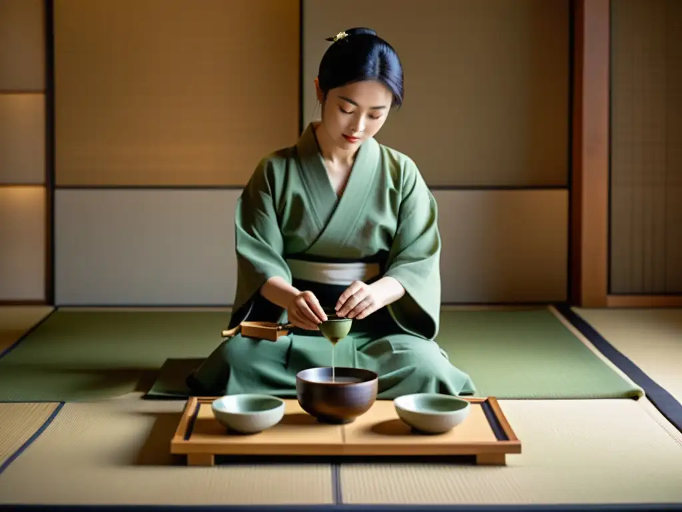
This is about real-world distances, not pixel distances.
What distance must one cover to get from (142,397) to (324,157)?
1026 mm

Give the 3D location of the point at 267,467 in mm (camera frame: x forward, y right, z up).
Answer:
(2436, -189, -541)

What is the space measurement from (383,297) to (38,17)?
3038mm

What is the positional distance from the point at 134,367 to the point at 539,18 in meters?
2.89

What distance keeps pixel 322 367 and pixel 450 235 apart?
254 cm

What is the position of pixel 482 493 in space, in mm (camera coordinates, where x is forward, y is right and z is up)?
(2242, 335, -560)

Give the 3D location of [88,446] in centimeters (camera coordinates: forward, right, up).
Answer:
(264, -70, -53)

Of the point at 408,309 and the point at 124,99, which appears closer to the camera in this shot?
the point at 408,309

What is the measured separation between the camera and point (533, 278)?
5.25m

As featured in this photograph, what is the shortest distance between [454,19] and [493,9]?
22 centimetres

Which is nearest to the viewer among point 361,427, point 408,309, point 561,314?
point 361,427

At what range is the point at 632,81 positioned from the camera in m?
5.03

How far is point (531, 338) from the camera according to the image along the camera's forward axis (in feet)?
14.0

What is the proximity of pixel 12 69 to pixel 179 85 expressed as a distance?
894mm

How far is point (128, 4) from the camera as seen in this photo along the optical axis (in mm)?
5043

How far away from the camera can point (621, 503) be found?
7.14ft

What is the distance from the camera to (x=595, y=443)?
8.83ft

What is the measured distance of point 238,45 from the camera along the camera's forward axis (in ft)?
16.7

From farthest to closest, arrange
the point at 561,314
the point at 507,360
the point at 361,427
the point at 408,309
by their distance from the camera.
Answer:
the point at 561,314 → the point at 507,360 → the point at 408,309 → the point at 361,427

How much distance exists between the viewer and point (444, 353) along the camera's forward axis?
11.0 feet

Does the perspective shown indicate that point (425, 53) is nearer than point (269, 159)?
No

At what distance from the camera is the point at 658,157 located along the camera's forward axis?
5.05m

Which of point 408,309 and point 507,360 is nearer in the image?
point 408,309
